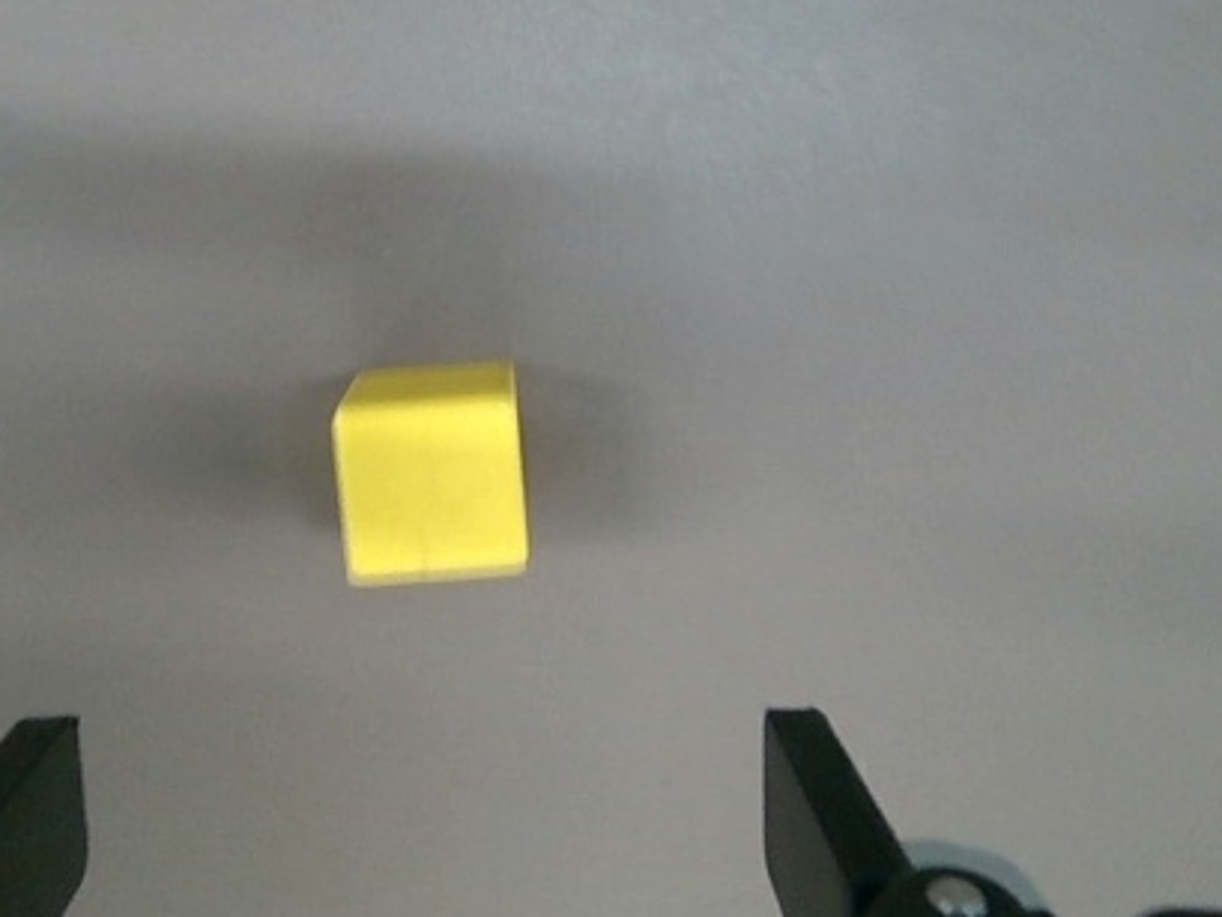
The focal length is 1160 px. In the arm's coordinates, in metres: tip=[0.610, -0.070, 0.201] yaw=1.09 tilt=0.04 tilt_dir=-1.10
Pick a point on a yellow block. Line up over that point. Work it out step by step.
Yellow block: at (422, 434)
Spot straight below the gripper: (467, 460)
Error right in the image ≈ -0.010 m
Error up in the image ≈ 0.007 m
Image right, in the arm's axes = (cos(yaw), sin(yaw)) = (cos(1.09), sin(1.09)) = (0.462, 0.887)
Image up, in the arm's axes = (-sin(yaw), cos(yaw)) = (-0.887, 0.462)
Move = error right · image right + error up · image up = -0.010 · (0.462, 0.887) + 0.007 · (-0.887, 0.462) = (-0.011, -0.006) m
Goal = tip + move = (0.610, -0.070) + (-0.011, -0.006) = (0.599, -0.076) m
Length of the move = √((-0.011)² + (-0.006)²) = 0.013 m
Lined up before moving (within 0.02 m)? 0.013 < 0.02, so yes
